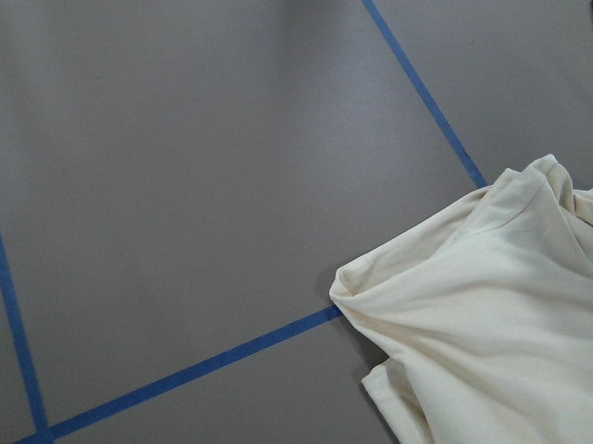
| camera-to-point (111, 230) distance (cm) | 36.1 |
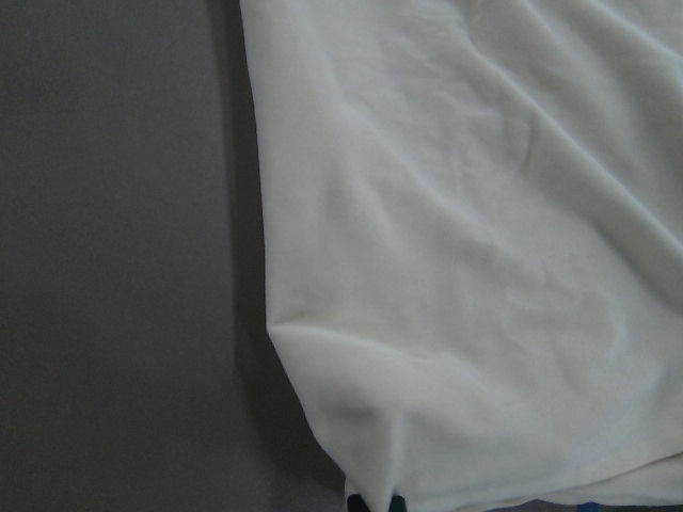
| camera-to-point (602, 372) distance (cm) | 19.3 |
